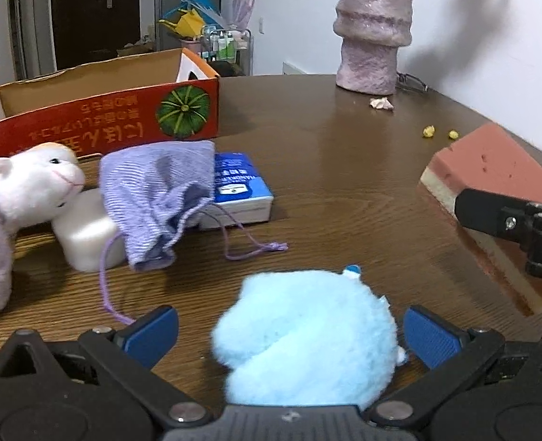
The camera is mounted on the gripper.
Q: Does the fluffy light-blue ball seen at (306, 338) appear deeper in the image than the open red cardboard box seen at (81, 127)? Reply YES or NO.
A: NO
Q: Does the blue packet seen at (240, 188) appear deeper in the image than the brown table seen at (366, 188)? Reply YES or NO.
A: NO
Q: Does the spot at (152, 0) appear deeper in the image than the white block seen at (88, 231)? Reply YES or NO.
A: YES
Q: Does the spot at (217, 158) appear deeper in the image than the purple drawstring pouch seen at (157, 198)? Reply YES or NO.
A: YES
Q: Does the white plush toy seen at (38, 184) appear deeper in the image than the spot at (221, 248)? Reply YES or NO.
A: NO
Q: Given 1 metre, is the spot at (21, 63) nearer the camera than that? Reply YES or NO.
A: NO
